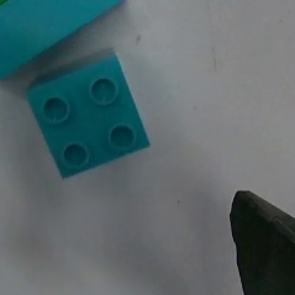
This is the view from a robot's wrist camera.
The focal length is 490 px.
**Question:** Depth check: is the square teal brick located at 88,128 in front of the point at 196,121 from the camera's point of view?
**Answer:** Yes.

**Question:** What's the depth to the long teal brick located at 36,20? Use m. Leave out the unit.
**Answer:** 0.149

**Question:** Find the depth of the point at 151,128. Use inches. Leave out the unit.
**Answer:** 7.7

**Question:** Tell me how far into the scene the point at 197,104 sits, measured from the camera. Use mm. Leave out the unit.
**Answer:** 195

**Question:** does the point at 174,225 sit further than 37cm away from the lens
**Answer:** No.

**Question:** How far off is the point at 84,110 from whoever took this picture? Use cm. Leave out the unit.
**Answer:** 15.2

